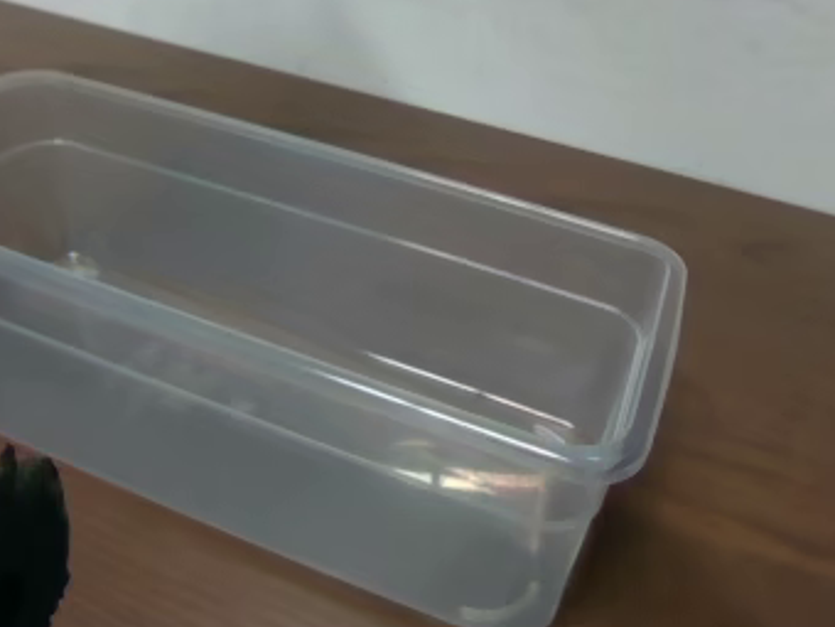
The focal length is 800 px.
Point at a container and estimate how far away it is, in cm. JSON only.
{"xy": [55, 239], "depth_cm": 39.6}
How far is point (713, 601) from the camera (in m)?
0.28
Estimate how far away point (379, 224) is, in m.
0.35
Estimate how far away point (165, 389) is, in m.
0.26
